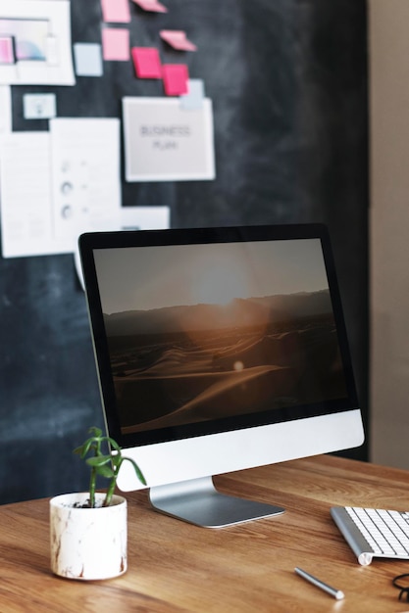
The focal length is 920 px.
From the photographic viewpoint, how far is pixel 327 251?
5.78 feet

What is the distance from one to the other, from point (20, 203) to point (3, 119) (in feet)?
0.69

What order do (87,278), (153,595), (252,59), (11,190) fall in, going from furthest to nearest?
(252,59) > (11,190) > (87,278) > (153,595)

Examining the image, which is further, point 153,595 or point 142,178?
point 142,178

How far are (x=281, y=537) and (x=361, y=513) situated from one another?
145mm

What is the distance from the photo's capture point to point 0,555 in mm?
1366

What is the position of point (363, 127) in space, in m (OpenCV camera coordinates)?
(0.51, -0.58, 2.97)

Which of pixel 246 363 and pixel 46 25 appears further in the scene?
pixel 46 25

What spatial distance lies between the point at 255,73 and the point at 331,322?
127 cm

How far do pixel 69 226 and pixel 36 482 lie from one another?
0.68m

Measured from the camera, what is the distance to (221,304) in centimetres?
159

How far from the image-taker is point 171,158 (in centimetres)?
261

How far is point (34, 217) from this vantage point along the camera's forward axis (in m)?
2.38

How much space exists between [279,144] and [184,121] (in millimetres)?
354

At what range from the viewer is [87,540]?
1.24m

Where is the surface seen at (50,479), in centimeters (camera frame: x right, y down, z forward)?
(-41, 46, 244)

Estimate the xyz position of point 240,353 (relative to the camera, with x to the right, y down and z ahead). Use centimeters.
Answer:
(6, 8, 160)

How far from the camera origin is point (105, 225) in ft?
8.18

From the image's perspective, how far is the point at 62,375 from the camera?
95.9 inches

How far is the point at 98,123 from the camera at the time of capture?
8.07 ft

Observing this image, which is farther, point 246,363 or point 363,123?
point 363,123

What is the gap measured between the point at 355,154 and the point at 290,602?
2026mm

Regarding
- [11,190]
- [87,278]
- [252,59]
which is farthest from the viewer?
[252,59]
